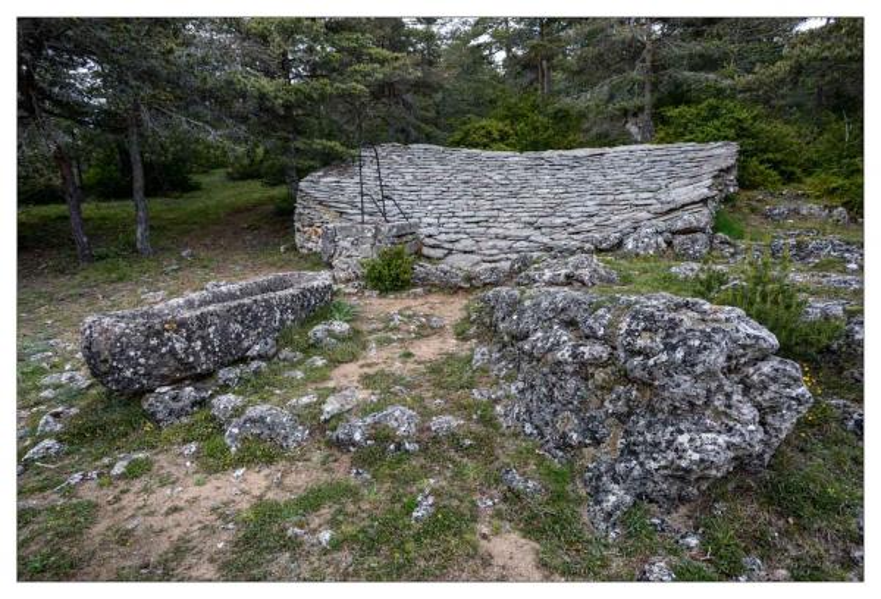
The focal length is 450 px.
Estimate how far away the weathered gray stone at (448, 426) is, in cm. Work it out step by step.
Edge pixels: (428, 428), (463, 420)
True size ≈ 37.8 cm
Size in pixels = √((463 − 428)² + (428 − 420)²) = 36 px
Depth = focal length × true size / size in pixels = 450 × 37.8 / 36 = 472.5 cm
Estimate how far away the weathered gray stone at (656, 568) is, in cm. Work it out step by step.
Edge pixels: (637, 576), (675, 576)
True size ≈ 28.5 cm
Size in pixels = 675 − 637 = 38 px
Depth = focal length × true size / size in pixels = 450 × 28.5 / 38 = 337.5 cm
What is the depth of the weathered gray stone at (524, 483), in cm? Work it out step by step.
Edge pixels: (502, 472), (540, 493)
True size ≈ 39.4 cm
Size in pixels = √((540 − 502)² + (493 − 472)²) = 43 px
Depth = focal length × true size / size in pixels = 450 × 39.4 / 43 = 412.3 cm
